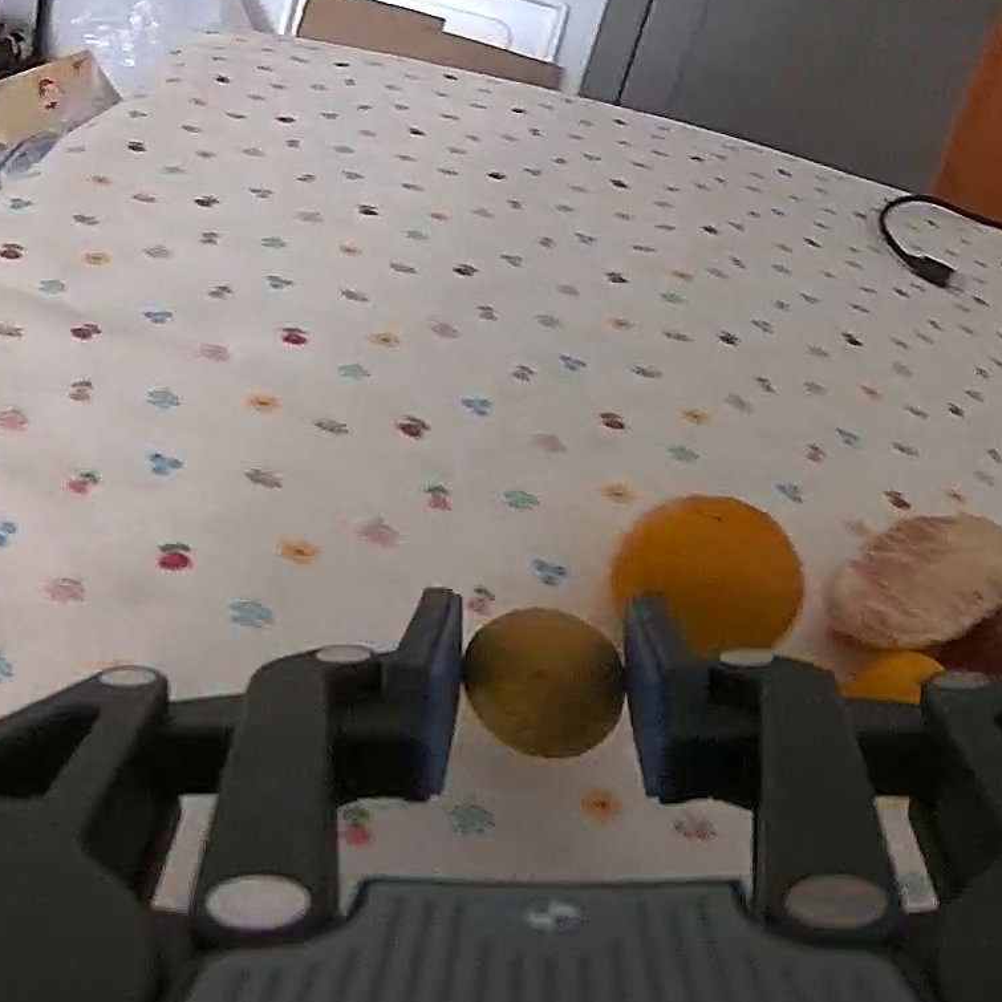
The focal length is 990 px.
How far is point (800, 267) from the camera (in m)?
0.393
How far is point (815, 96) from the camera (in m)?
1.664
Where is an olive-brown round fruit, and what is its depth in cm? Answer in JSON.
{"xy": [540, 676], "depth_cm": 13.1}
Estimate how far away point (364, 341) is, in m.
0.266
